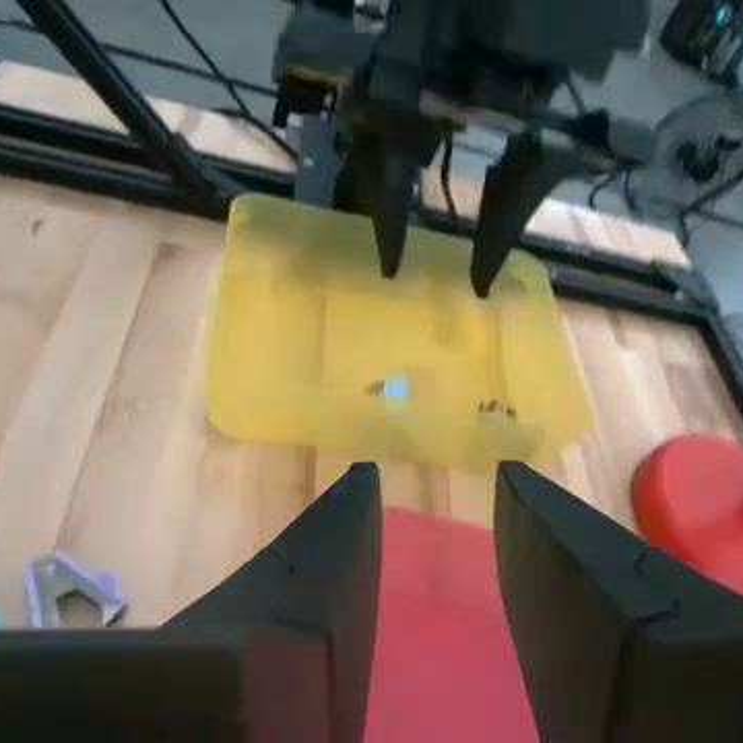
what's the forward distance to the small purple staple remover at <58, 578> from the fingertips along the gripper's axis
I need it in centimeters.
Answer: 17.6 centimeters
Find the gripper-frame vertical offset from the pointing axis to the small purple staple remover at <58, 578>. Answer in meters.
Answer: down by 0.154 meters
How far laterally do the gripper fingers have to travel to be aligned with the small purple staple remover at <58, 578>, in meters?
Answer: left by 0.171 meters
